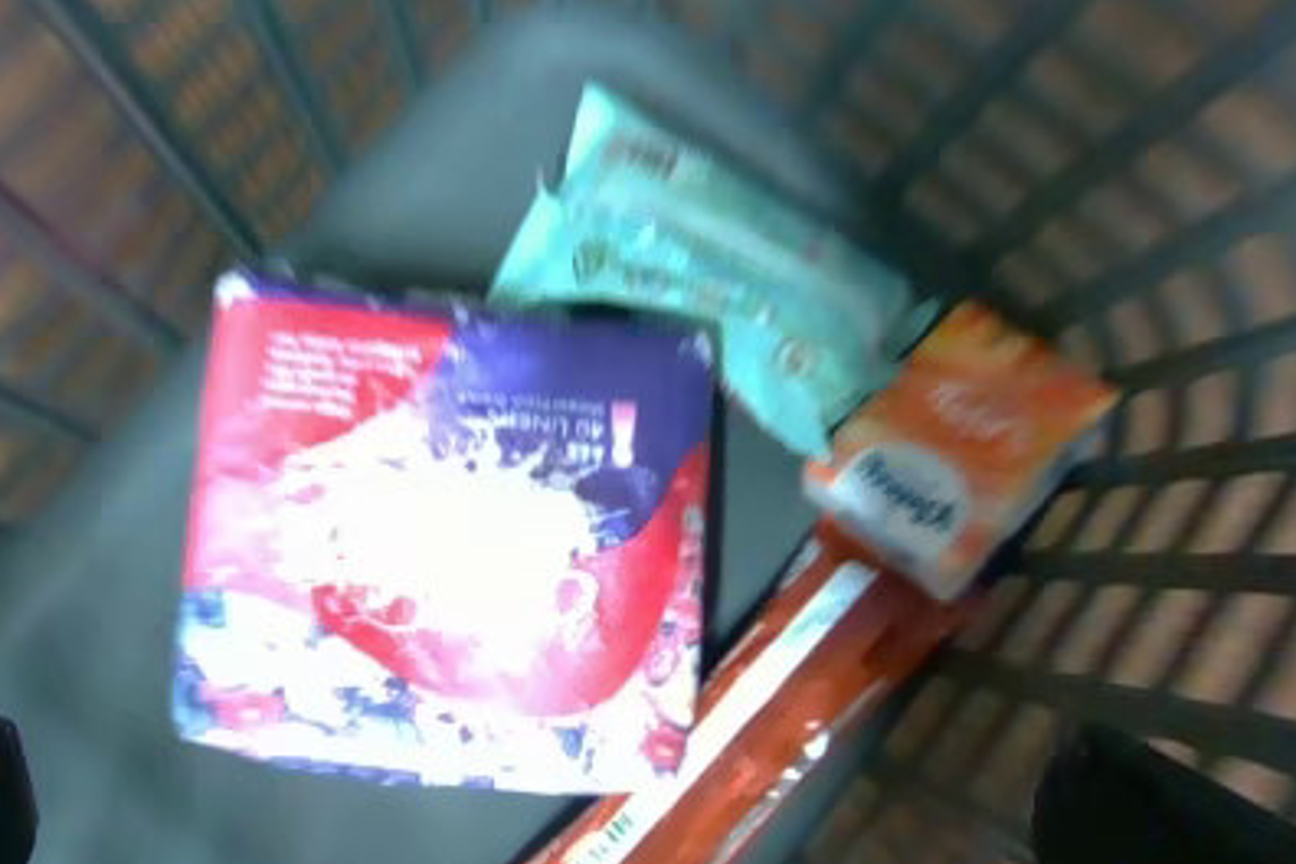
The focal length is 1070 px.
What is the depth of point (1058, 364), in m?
0.302
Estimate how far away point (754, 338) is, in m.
0.297
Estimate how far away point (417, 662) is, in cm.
26.0
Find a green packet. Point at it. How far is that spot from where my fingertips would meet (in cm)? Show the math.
Where the fingertips would meet: at (517, 780), depth ≈ 9.5 cm
Green packet: at (662, 237), depth ≈ 30.4 cm
Forward = object depth − fingertip depth = 30.4 − 9.5 = 20.9 cm
Right of the fingertips ≈ 3.9 cm
Down from the fingertips ≈ -8.1 cm
Straight-line distance = √(forward² + right² + down²) = √(20.9² + 3.9² + (-8.1)²) = 22.8 cm
